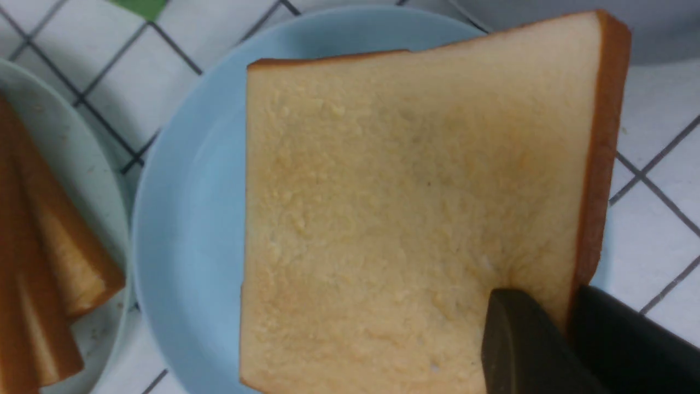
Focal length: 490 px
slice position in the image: x=409, y=192
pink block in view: no
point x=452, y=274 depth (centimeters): 12
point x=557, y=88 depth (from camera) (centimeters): 11
